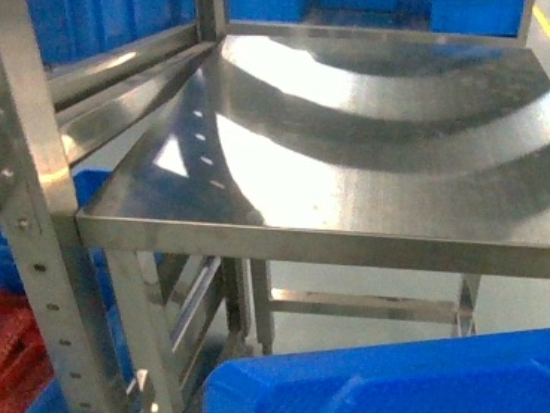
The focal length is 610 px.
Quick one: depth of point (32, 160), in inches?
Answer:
20.2 in
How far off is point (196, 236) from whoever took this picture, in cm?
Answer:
57.4 cm
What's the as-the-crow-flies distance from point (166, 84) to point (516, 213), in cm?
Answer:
52.6 cm
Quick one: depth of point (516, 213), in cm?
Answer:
56.6 cm
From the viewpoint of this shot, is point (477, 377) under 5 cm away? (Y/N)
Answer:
N
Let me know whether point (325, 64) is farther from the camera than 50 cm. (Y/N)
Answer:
Y
